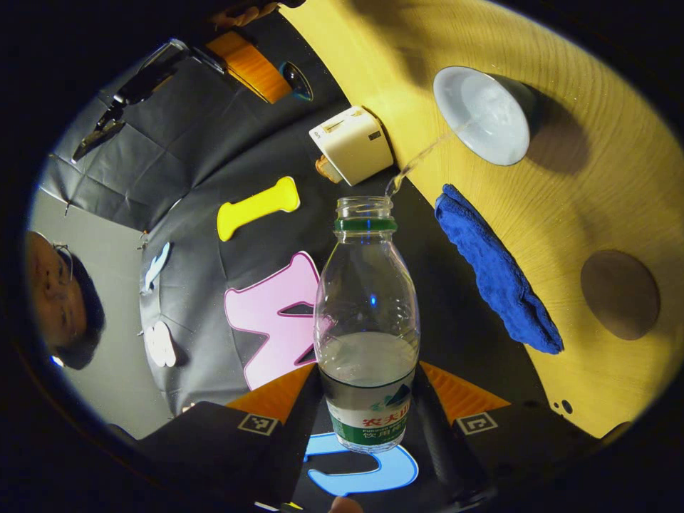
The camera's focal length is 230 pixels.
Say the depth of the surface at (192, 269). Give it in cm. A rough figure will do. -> It's about 66 cm away.
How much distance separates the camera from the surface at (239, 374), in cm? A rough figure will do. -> Its depth is about 47 cm.
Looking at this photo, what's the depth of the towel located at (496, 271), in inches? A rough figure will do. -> Depth: 12 in.
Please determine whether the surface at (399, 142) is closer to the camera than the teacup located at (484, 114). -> no
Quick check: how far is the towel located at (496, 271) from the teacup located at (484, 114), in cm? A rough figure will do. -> Just about 30 cm.
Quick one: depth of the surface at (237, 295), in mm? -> Maybe 555 mm.
